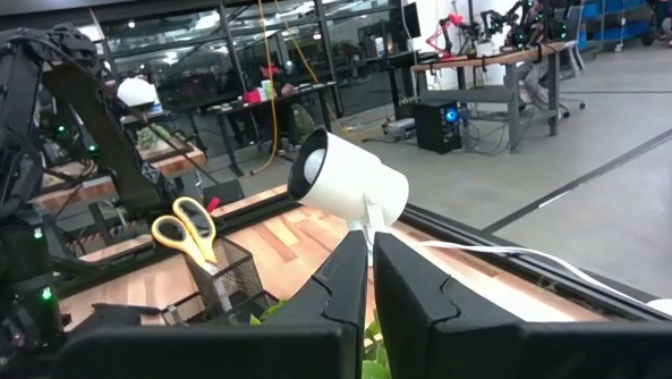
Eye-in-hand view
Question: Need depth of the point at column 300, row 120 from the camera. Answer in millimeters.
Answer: 4589 mm

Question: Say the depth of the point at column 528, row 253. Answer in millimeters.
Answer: 459 mm

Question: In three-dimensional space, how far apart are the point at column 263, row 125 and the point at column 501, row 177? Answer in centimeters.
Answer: 282.2 cm

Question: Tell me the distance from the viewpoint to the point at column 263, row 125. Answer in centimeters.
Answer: 448.2 cm

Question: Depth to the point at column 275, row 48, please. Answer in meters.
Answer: 4.585 m

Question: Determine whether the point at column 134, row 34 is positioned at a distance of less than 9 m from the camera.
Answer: Yes

